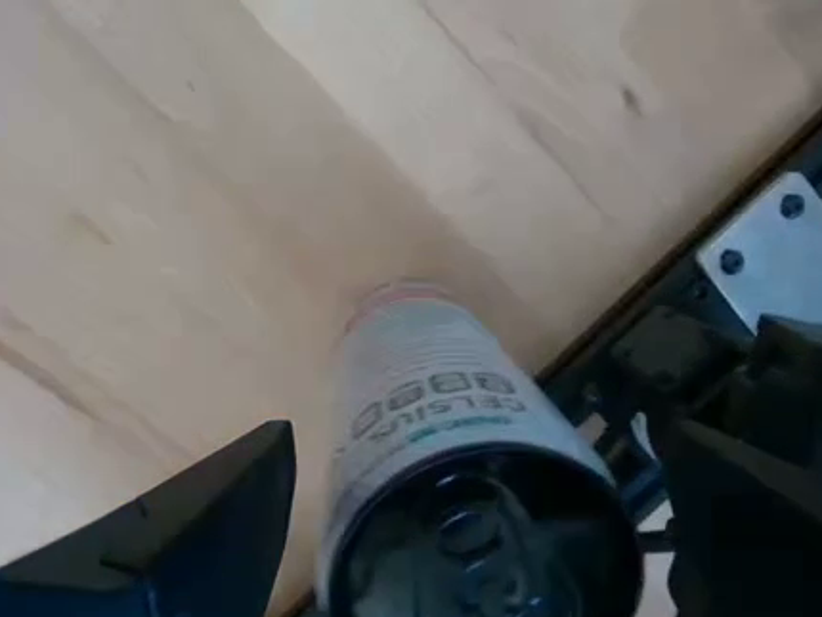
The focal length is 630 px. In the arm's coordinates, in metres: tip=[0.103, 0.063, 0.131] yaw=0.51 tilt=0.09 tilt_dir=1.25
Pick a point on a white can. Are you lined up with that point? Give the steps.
White can: at (465, 507)
Going straight down, the gripper lands at: (493, 448)
Offset right in the image: about -0.006 m
Offset up in the image: about -0.004 m
Image right, in the arm's axes = (cos(yaw), sin(yaw)) = (cos(0.51), sin(0.51)) = (0.873, 0.488)
Image up, in the arm's axes = (-sin(yaw), cos(yaw)) = (-0.488, 0.873)
Move = offset right * image right + offset up * image up = -0.006 * (0.873, 0.488) + (-0.004) * (-0.488, 0.873) = (-0.003, -0.006) m
New position = tip + move = (0.103, 0.063) + (-0.003, -0.006) = (0.100, 0.057) m
Distance to move = sqrt((-0.003)^2 + (-0.006)^2) = 0.007 m
Lined up (within 0.02 m)? 0.007 < 0.02, so yes
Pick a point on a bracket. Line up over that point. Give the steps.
Bracket: at (780, 258)
Going straight down, the gripper lands at: (493, 448)
Offset right in the image: about 0.121 m
Offset up in the image: about 0.014 m
Image right, in the arm's axes = (cos(yaw), sin(yaw)) = (cos(0.51), sin(0.51)) = (0.873, 0.488)
Image up, in the arm's axes = (-sin(yaw), cos(yaw)) = (-0.488, 0.873)
Move = offset right * image right + offset up * image up = 0.121 * (0.873, 0.488) + 0.014 * (-0.488, 0.873) = (0.099, 0.071) m
New position = tip + move = (0.103, 0.063) + (0.099, 0.071) = (0.202, 0.134) m
Distance to move = sqrt(0.099^2 + 0.071^2) = 0.122 m
Already lined up (within 0.02 m)? 0.122 >= 0.02, so no
